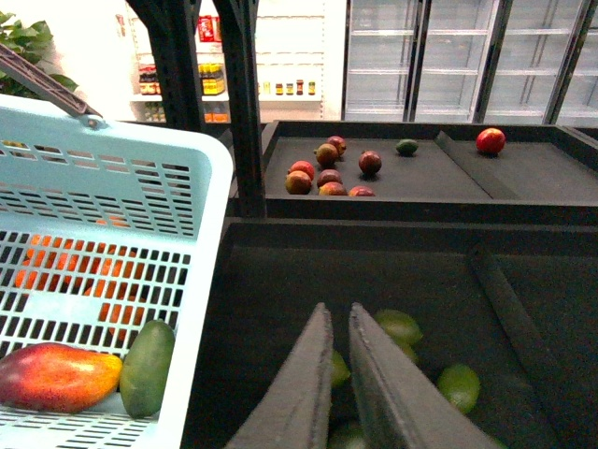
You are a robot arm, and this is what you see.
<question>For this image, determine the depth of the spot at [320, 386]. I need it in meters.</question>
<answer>roughly 0.071 m</answer>
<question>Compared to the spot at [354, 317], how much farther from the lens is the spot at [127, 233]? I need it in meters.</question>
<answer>roughly 0.369 m</answer>
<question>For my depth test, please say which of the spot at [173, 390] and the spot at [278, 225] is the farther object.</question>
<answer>the spot at [278, 225]</answer>
